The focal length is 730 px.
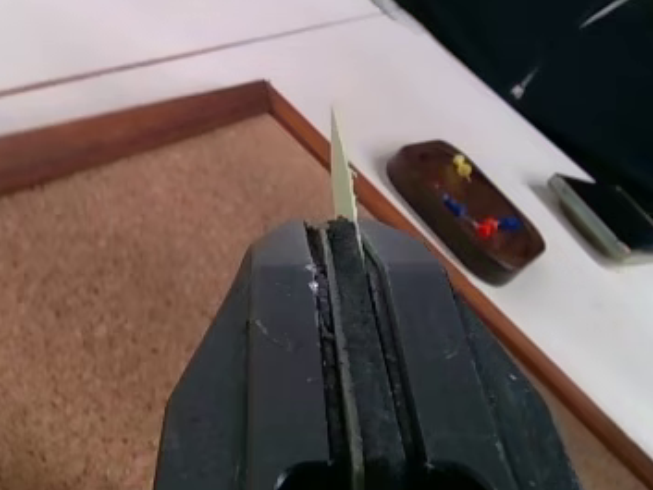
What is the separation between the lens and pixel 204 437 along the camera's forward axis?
0.062m

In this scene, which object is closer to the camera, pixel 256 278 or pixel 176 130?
pixel 256 278

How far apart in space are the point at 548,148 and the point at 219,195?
1.617 feet

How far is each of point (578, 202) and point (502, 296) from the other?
0.212 m

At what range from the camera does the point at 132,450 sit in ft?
0.530

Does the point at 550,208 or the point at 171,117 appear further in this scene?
the point at 550,208

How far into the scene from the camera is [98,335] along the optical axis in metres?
0.177

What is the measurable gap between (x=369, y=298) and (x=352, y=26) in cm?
49.8

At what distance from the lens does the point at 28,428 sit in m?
0.148

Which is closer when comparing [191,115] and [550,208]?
[191,115]

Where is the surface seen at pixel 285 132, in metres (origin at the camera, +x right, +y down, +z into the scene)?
(-0.019, -0.052, 0.333)

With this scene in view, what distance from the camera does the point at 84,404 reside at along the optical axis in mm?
161

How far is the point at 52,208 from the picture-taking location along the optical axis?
197mm

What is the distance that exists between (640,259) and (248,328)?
557 millimetres

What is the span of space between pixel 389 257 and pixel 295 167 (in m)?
0.238

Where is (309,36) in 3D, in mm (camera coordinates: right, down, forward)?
(-11, -134, 458)

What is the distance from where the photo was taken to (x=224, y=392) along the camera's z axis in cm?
6.6

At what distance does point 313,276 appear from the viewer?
74 millimetres

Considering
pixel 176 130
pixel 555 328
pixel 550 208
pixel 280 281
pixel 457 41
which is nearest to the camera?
pixel 280 281

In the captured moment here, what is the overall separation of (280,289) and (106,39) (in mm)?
246

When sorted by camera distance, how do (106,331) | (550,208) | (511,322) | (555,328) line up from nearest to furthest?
(106,331) < (511,322) < (555,328) < (550,208)

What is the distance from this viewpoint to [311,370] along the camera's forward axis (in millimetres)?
65

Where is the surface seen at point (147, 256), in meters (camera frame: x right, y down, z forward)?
(-0.053, 0.003, 0.209)
